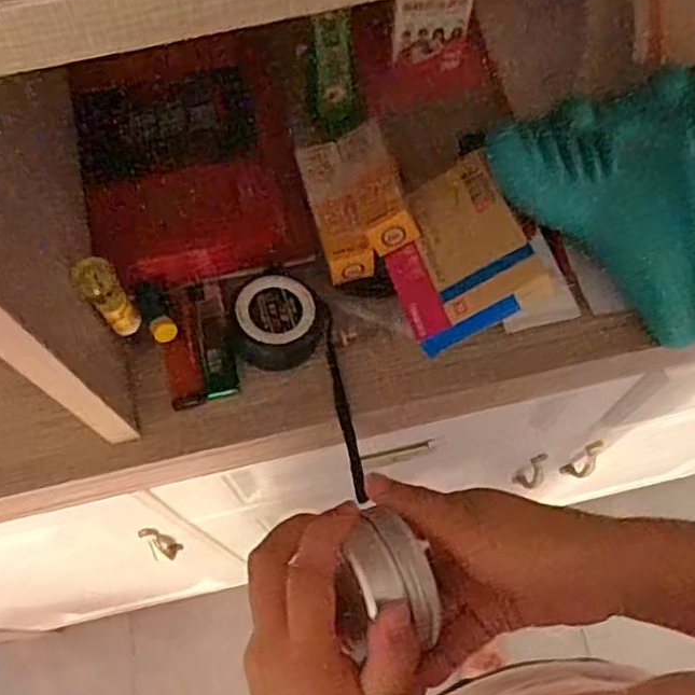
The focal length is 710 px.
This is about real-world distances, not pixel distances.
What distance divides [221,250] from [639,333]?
28.8 cm

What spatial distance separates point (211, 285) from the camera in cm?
49.2

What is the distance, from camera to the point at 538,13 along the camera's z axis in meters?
0.530

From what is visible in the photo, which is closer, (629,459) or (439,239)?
(439,239)

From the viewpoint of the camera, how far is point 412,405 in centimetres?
47.7

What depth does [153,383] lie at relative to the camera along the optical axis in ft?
1.525

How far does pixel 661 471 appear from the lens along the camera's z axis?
1.177 meters

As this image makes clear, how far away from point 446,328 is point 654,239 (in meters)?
0.152

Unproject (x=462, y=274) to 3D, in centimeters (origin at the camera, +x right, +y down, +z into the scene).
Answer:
(7.2, -4.5, 44.7)

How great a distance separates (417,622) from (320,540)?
0.052m

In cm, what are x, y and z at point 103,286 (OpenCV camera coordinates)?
(-14.4, -3.6, 42.1)

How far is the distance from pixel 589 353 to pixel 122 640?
105.7cm

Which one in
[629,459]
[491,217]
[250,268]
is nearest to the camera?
[491,217]

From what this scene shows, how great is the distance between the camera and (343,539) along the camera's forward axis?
11.46 inches

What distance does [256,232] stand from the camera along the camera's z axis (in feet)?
1.677

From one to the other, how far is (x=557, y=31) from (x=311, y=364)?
0.295 meters

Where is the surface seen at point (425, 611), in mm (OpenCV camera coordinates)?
(32, 109, 284)

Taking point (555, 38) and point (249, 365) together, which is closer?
point (249, 365)

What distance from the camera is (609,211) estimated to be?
0.480 m

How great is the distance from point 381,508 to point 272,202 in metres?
0.283

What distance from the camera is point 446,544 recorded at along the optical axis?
0.997ft

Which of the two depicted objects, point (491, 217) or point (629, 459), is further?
point (629, 459)

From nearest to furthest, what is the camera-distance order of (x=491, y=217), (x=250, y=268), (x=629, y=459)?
(x=491, y=217), (x=250, y=268), (x=629, y=459)
